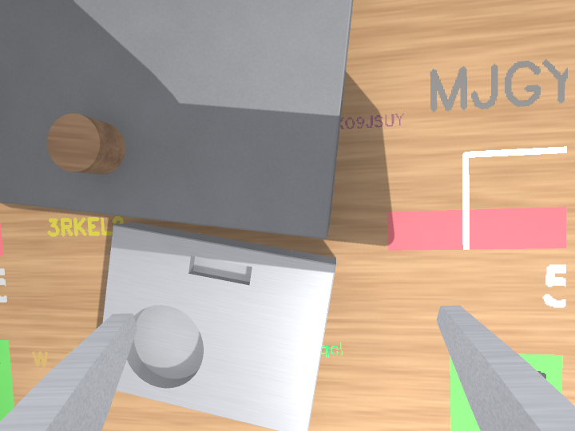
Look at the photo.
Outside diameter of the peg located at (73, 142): 18 millimeters
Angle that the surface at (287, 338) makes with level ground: 0 degrees
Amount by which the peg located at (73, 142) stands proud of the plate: 13 millimeters
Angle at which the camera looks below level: 81 degrees
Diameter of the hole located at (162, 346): 39 millimeters
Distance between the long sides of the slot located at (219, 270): 8 millimeters
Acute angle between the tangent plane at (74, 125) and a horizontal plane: 0 degrees
